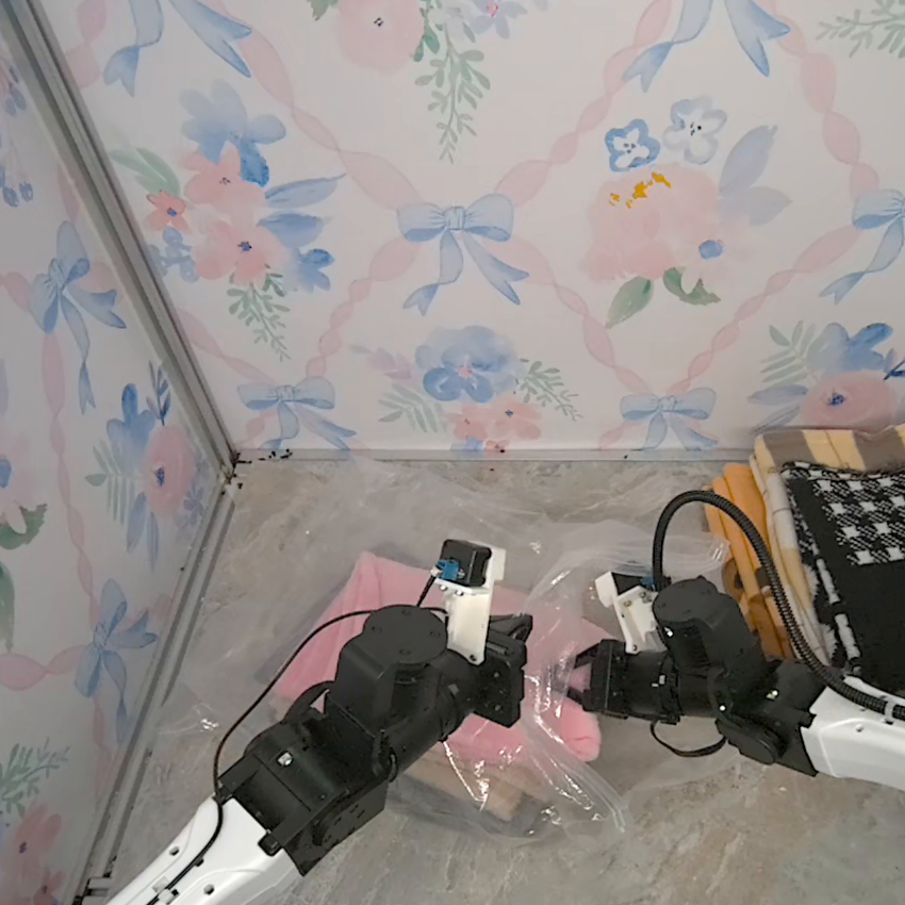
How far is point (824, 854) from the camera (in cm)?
86.4
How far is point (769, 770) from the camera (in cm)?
92.4
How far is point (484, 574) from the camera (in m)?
0.612
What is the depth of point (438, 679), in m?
0.537
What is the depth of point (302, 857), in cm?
48.6
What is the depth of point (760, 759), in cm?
62.7
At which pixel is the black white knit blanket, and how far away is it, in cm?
(834, 505), 100.9 cm
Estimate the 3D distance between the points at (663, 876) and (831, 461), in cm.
59.5
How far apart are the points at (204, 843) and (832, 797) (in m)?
0.684
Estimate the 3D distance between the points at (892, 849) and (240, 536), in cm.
93.2
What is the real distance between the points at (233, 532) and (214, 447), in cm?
15.8
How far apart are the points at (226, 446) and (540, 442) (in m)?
0.489
